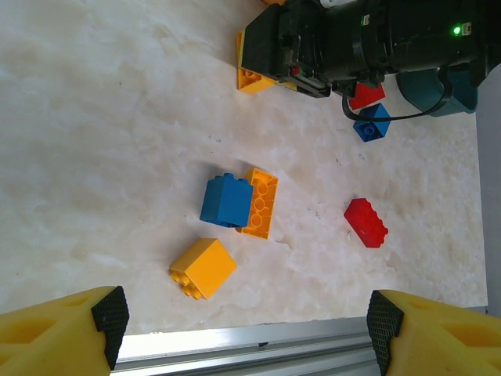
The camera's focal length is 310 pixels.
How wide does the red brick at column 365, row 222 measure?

That'd be about 1.5 inches.

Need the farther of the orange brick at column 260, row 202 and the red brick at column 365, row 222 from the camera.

Looks like the red brick.

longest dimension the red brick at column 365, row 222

It's about 2.7 inches long.

